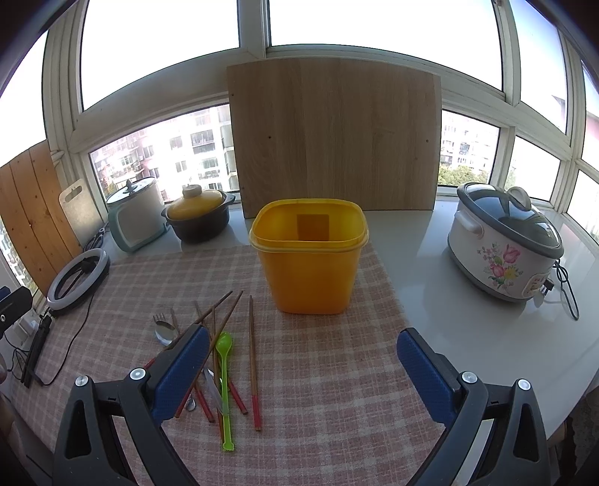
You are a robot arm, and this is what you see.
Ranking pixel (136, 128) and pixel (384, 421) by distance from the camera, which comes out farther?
pixel (136, 128)
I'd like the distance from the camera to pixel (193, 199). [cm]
48.4 cm
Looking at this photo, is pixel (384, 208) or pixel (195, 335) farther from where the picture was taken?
pixel (384, 208)
